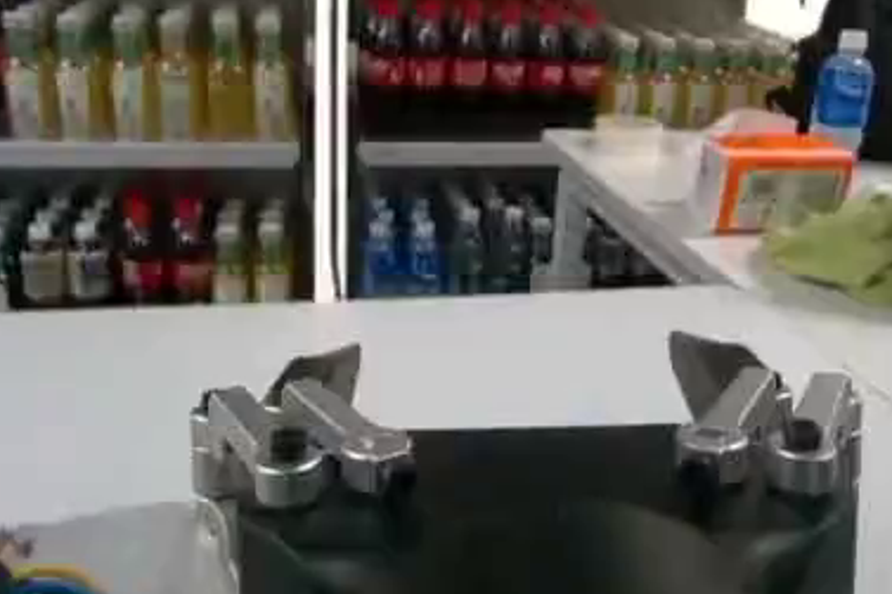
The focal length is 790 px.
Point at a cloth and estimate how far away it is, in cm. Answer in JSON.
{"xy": [867, 247], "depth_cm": 69.2}
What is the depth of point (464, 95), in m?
1.372
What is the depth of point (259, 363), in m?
0.505
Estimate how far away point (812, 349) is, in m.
0.585
